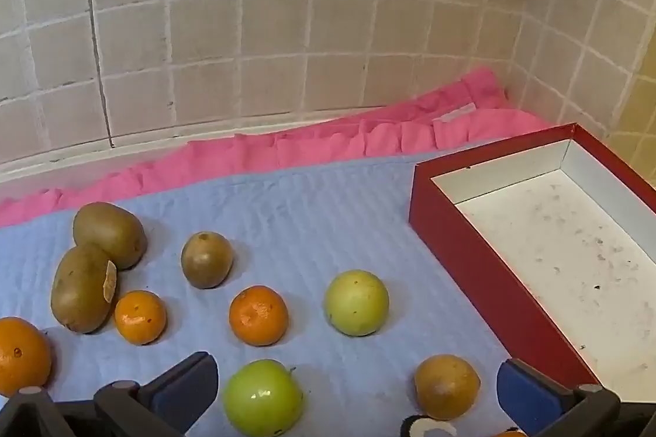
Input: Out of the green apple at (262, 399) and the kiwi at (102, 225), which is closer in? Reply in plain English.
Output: That would be the green apple.
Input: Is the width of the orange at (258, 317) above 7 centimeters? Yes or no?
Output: No.
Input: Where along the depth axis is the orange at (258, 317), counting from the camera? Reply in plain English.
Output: Around 29.0 centimeters.
